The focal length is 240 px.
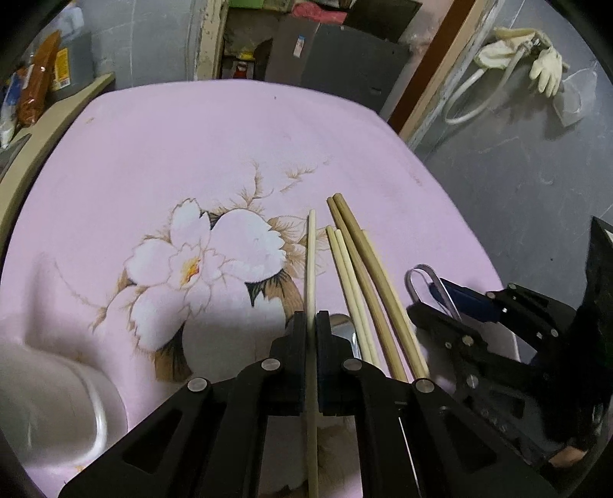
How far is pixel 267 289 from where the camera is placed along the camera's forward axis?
0.429 ft

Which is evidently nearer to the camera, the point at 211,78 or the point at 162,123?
the point at 162,123

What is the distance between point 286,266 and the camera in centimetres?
14.3

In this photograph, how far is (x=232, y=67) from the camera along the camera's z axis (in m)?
1.09

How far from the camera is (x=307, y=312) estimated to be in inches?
5.10

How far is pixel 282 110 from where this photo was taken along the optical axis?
233mm

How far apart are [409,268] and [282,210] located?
0.10 metres

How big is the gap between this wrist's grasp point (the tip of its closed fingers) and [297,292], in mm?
18

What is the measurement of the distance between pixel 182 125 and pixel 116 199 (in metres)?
0.10

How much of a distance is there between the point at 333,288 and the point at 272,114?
0.660 feet

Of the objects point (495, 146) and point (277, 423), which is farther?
point (495, 146)

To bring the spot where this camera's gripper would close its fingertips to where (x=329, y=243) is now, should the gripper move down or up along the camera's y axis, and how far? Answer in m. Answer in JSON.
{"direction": "up", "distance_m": 0.045}

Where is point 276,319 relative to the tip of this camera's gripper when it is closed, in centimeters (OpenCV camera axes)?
(-1.7, -0.2, -0.7)

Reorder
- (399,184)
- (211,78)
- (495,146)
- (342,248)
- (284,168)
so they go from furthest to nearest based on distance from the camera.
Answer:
(495,146)
(211,78)
(399,184)
(284,168)
(342,248)

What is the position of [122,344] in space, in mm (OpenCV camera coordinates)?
(-99, 46, 90)

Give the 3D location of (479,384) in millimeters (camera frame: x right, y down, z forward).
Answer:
(89, 66, 85)

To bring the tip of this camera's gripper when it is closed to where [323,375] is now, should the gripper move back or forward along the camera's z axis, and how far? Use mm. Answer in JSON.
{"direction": "back", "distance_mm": 55}

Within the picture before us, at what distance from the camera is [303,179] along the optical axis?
0.607 feet

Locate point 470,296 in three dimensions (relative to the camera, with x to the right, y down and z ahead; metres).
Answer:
(0.117, 0.028, 0.139)

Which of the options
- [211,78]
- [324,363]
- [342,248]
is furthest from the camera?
[211,78]

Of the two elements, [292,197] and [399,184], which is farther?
[399,184]

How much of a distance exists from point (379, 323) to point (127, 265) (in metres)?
0.16

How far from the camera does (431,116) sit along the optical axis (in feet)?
2.11

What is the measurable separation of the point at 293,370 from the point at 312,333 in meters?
0.04

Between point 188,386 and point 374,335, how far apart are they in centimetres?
11.0

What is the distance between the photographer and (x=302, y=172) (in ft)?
0.62

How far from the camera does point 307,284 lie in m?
0.14
